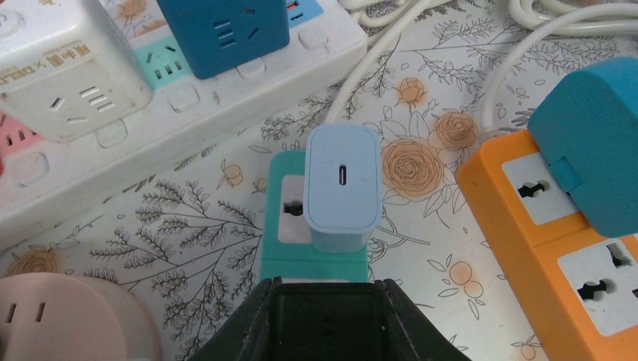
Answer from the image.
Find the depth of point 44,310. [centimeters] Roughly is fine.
Its depth is about 14 cm.
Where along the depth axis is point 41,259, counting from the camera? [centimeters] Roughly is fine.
Approximately 18 cm.
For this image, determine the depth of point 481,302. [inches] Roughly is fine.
That's 7 in.
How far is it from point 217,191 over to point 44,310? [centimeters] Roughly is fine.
My estimate is 9 cm.
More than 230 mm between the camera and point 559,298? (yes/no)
No
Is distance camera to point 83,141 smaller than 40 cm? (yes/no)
Yes
